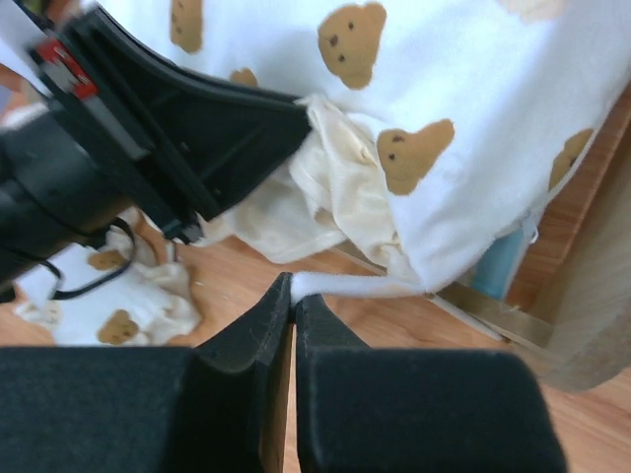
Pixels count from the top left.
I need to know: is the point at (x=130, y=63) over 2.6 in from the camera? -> Yes.
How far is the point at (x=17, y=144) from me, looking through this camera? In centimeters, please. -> Approximately 15.7 cm.
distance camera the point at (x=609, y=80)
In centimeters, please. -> Approximately 15.7 cm.
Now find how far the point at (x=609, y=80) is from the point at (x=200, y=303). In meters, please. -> Approximately 0.371 m.
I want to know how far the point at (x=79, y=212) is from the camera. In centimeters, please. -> Approximately 16.6 cm.
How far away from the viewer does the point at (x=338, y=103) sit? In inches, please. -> Approximately 7.8 in.
